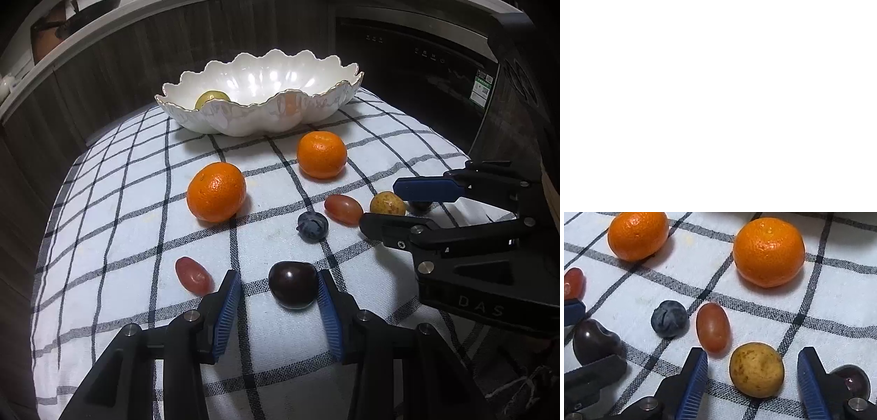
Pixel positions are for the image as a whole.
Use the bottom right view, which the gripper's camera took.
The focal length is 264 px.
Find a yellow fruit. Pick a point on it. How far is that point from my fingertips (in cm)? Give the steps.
Where the fingertips would meet: pixel (754, 356), depth ≈ 12.9 cm
Yellow fruit: pixel (756, 369), depth ≈ 11.2 cm
Ahead = object depth − fingertip depth = 11.2 − 12.9 = -1.7 cm
Right of the fingertips ≈ 0.1 cm
Down from the fingertips ≈ 0.2 cm
Distance = √(ahead² + right² + down²) = √((-1.7)² + 0.1² + 0.2²) = 1.7 cm
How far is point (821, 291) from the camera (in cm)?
16.5
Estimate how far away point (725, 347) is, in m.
0.13
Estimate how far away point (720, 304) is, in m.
0.16
